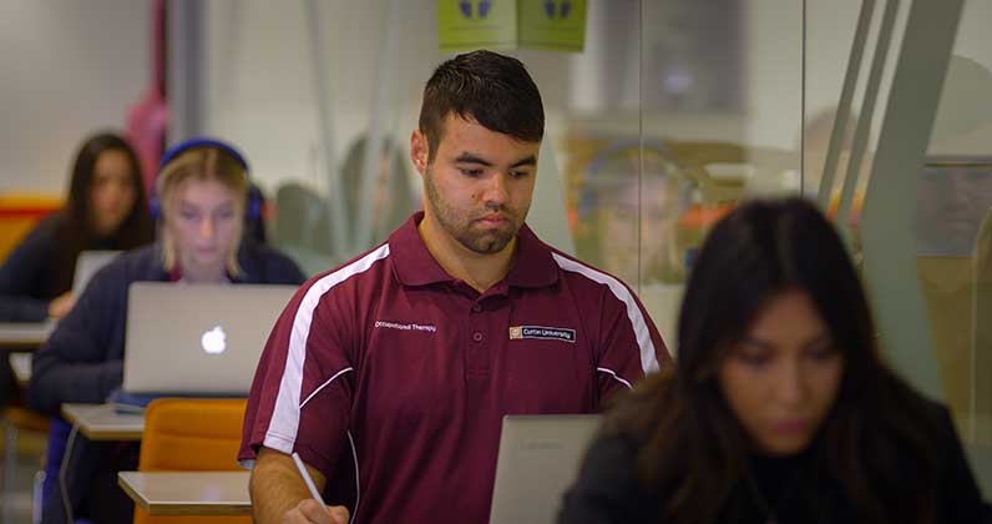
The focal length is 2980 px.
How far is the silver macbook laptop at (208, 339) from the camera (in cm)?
662.3
